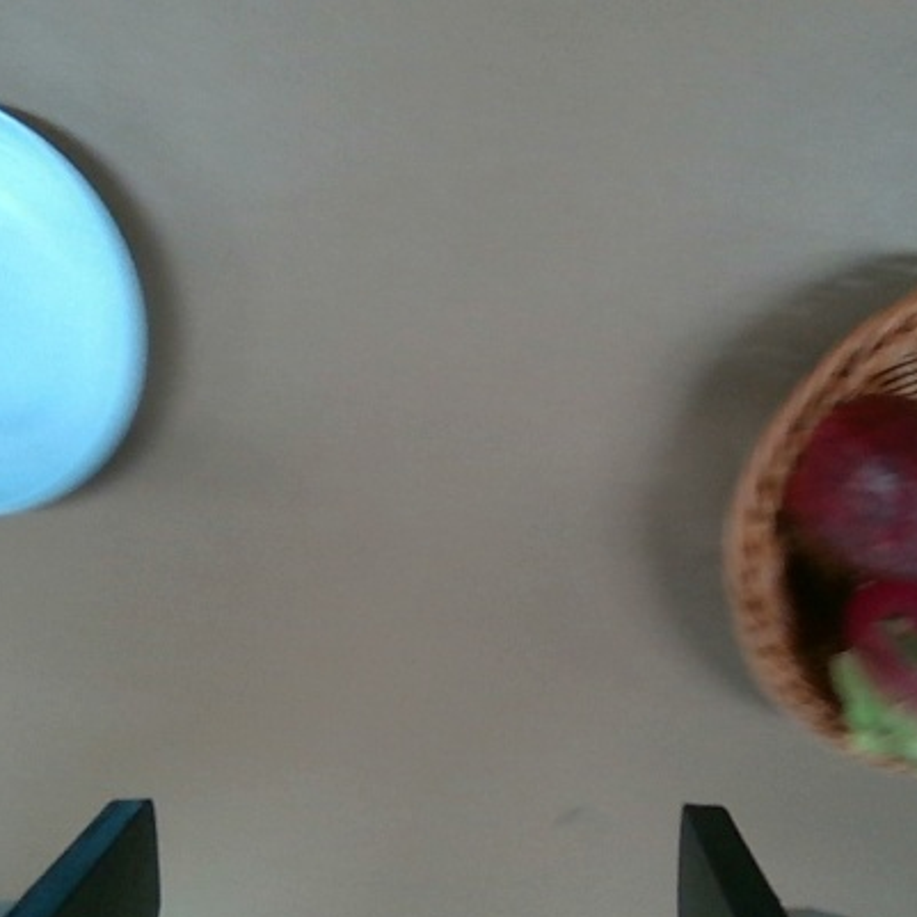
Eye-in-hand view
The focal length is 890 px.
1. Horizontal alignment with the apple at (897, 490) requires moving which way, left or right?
Right
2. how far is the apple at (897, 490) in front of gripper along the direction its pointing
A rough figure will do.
About 0.17 m
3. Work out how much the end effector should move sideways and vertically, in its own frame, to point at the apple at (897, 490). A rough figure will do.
Right 0.17 m; up 0.06 m
